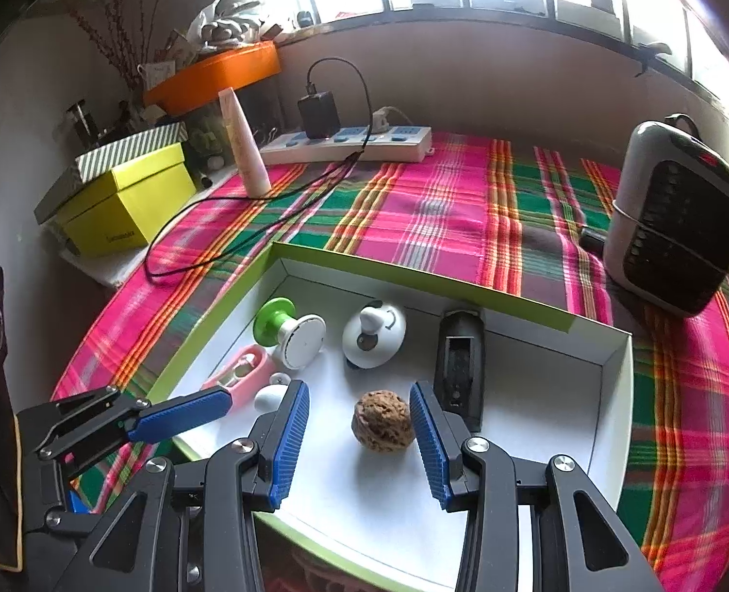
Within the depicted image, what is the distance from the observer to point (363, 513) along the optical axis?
0.115 m

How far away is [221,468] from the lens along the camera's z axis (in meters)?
0.063

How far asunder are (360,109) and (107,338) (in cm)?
53.9

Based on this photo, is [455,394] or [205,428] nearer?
[455,394]

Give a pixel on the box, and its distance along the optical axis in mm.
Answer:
(422, 279), 167 mm

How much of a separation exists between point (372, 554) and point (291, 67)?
27.31 inches

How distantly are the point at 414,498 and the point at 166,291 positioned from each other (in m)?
0.285

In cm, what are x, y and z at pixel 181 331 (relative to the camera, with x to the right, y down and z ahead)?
(-15.4, 2.8, 21.6)

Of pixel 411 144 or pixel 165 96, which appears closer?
pixel 411 144

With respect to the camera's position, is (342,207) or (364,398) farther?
(342,207)

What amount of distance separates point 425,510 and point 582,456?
87mm

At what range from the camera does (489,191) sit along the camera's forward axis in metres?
0.276

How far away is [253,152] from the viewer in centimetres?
30.7

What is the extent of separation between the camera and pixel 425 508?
112 millimetres

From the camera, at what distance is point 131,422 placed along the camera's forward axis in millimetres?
100

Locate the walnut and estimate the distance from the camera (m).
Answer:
(382,420), 0.120 m

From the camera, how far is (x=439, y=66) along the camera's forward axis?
14.75 inches

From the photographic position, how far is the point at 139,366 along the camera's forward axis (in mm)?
200

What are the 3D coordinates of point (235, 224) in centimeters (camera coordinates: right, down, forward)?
(-14.6, -8.2, 31.0)
